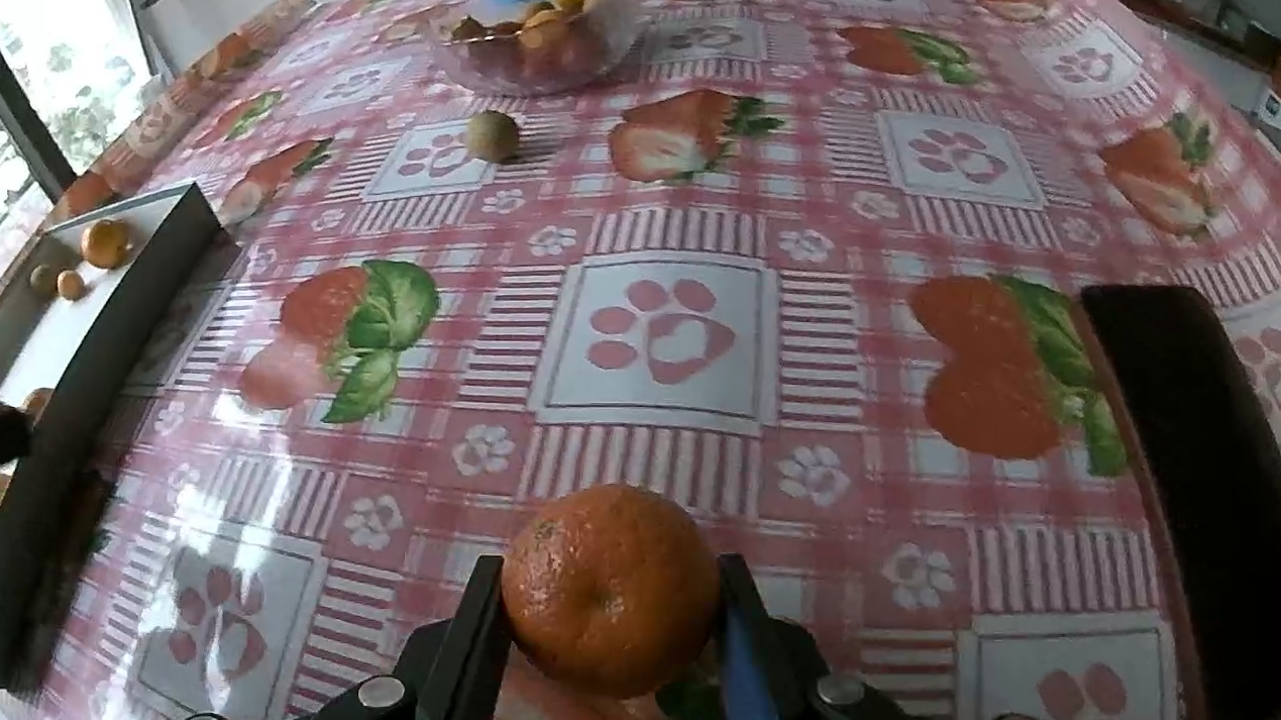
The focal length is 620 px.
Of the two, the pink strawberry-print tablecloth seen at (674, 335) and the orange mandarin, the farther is the pink strawberry-print tablecloth.
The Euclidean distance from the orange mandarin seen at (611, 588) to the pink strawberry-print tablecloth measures 11.6 cm.
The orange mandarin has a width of 3.7 cm.
